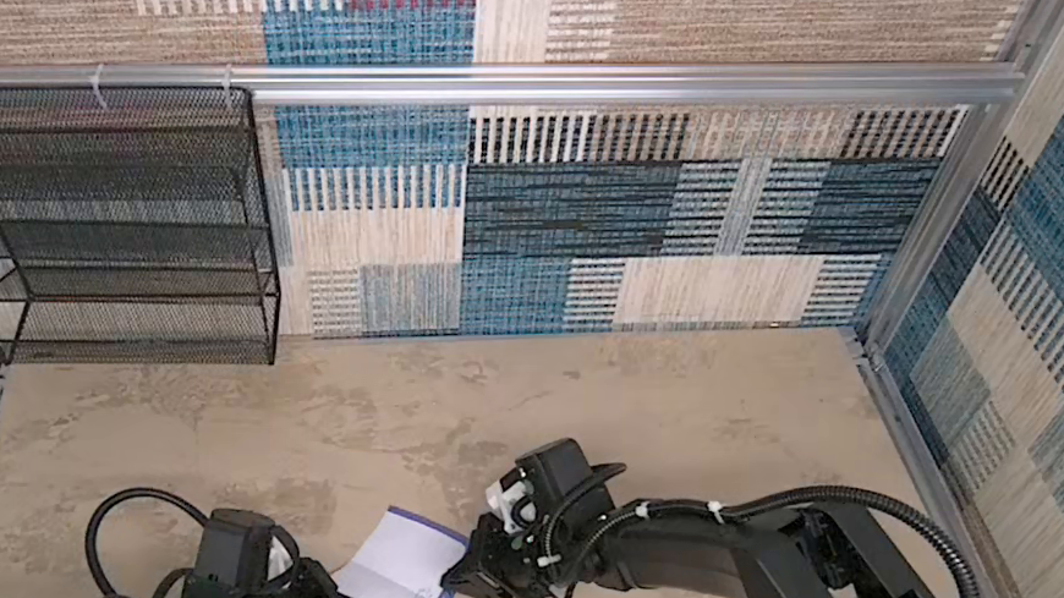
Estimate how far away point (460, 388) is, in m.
1.181
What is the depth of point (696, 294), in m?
1.221
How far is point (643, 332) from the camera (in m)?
1.271
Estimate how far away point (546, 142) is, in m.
1.047
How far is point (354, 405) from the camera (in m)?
1.159
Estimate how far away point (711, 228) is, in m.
1.143
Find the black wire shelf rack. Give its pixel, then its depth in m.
(92, 221), 1.116 m
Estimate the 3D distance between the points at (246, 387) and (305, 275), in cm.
16.0
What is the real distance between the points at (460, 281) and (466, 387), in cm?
13.9
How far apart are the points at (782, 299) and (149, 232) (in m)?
0.820
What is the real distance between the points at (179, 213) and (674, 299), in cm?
64.6
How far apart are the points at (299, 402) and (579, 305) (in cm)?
39.3
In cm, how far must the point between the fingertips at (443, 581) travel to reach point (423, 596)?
2.6
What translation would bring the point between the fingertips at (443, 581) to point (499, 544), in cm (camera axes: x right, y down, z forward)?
5.2, -4.9, -7.7
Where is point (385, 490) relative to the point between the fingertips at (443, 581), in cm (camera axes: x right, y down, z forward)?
-6.3, -9.2, 8.5
